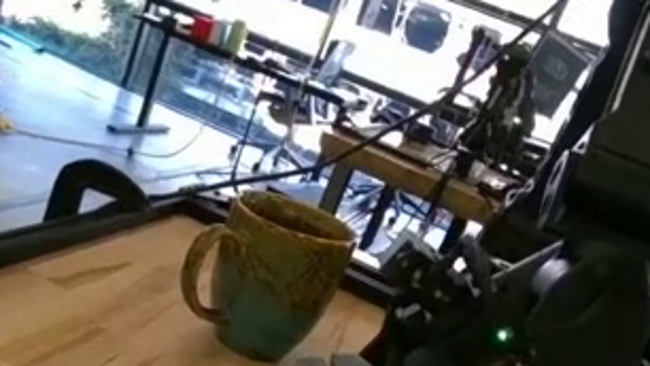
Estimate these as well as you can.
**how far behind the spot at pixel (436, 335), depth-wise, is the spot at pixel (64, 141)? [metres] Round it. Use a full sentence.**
Seen from the camera, the spot at pixel (64, 141) lies further off than the spot at pixel (436, 335) by about 3.6 m.

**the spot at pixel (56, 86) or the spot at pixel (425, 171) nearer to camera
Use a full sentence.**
Of the spot at pixel (425, 171) and the spot at pixel (56, 86), the one nearer the lens is the spot at pixel (425, 171).

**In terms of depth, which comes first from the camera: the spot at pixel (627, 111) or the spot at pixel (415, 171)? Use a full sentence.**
Of the spot at pixel (415, 171) and the spot at pixel (627, 111), the one nearer the lens is the spot at pixel (627, 111).

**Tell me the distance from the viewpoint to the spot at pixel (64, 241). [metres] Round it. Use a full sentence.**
The photo places the spot at pixel (64, 241) at a depth of 0.6 m.

